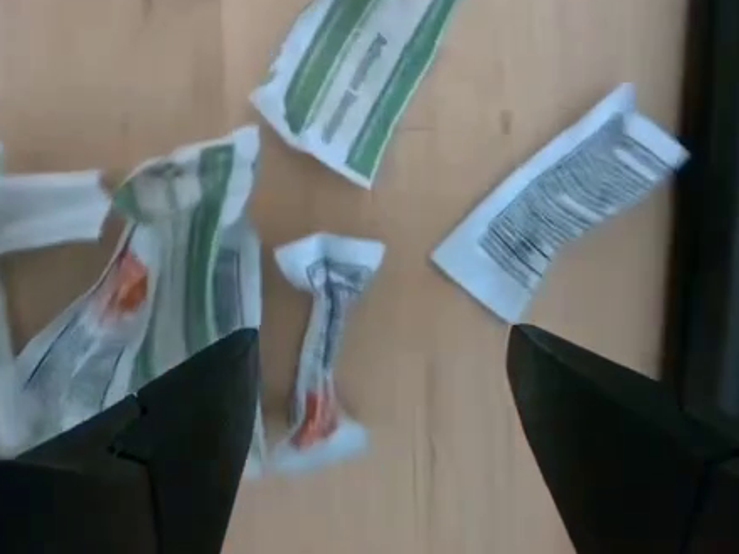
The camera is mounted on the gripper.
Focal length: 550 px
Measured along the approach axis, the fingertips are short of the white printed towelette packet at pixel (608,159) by 38 millimetres.
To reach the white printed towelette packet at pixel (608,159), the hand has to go right.
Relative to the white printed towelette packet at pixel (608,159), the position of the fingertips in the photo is lower.
